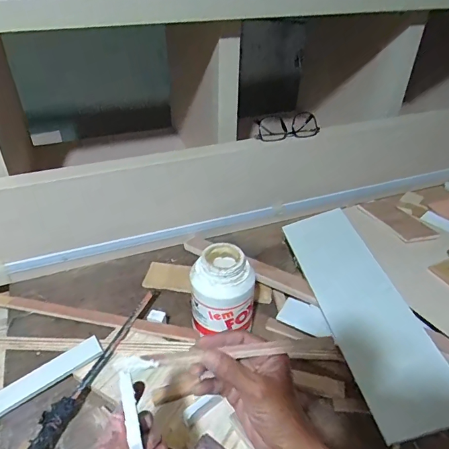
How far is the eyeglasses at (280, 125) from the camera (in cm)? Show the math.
Opposite edges: (255, 135), (320, 128)
Actual span ≈ 13.5 cm
Apparent span = √((320 − 255)² + (135 − 128)²) = 65 px
Focal length ≈ 390 px
Depth = focal length × actual span / apparent span = 390 × 13.5 / 65 = 81.0 cm
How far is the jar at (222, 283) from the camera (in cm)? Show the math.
Opposite edges: (222, 242), (222, 332)
Actual span ≈ 13.7 cm
Apparent span = 332 − 242 = 90 px
Depth = focal length × actual span / apparent span = 390 × 13.7 / 90 = 59.4 cm
